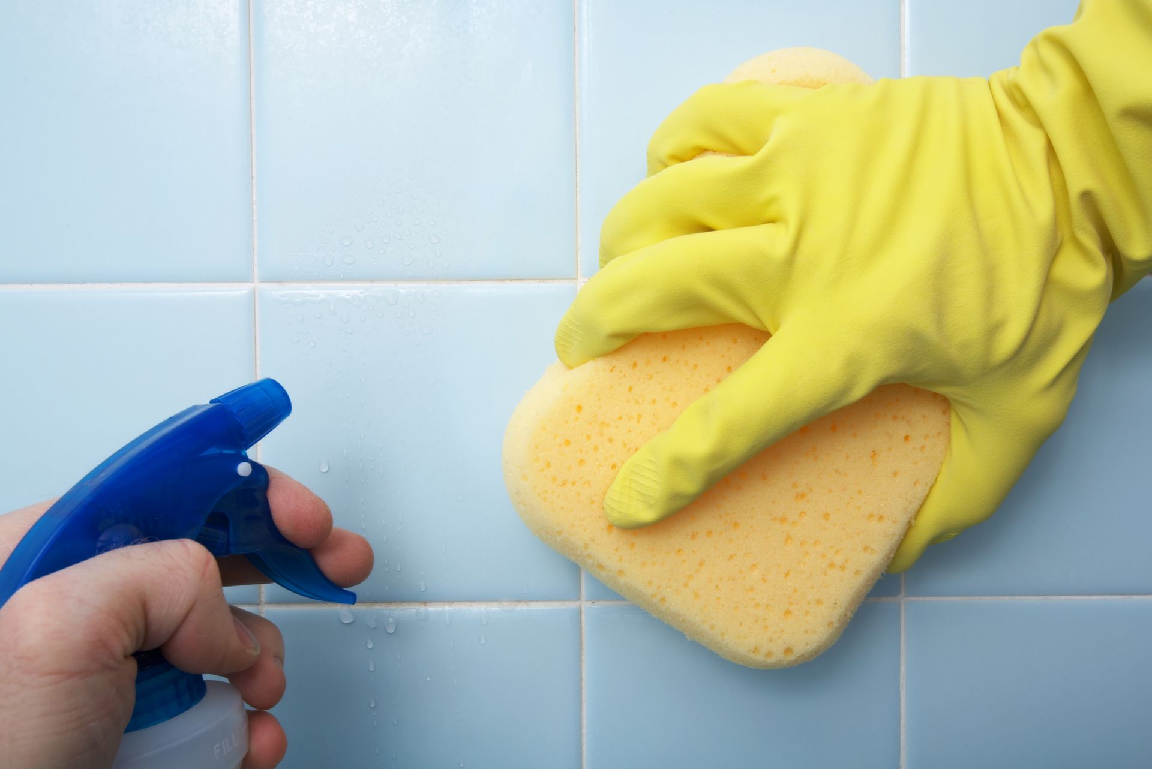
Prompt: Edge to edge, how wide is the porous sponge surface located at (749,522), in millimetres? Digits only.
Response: 128

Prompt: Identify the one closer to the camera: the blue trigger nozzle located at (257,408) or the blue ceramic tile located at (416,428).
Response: blue trigger nozzle

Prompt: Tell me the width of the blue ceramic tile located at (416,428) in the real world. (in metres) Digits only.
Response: 0.12

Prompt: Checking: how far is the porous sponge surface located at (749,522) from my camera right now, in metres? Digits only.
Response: 0.28

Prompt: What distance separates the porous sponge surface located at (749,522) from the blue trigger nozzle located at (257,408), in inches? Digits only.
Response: 6

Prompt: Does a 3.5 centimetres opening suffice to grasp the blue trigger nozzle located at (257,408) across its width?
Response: Yes

